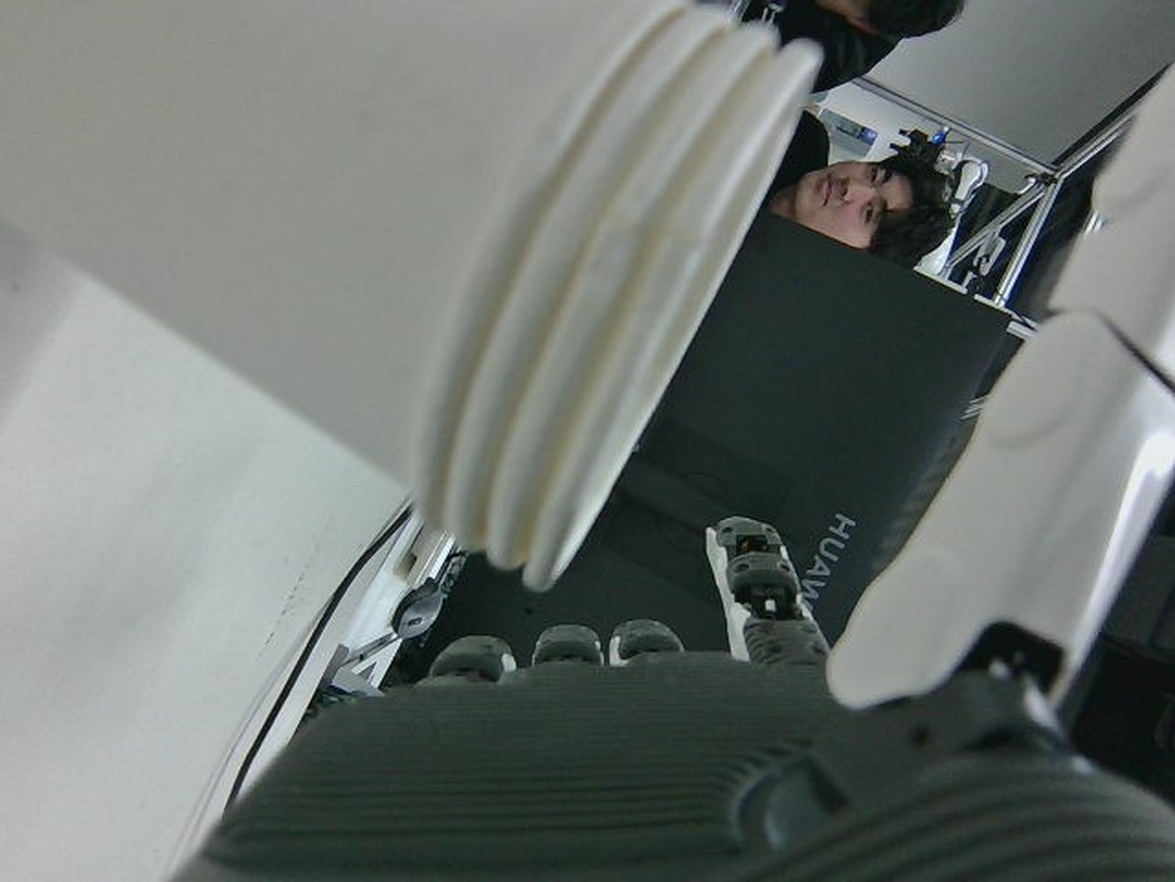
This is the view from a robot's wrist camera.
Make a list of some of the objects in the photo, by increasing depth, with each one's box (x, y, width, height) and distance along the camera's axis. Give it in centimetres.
- white paper cup: [0, 0, 817, 586]; 8.7 cm
- black monitor: [431, 217, 577, 439]; 71.2 cm

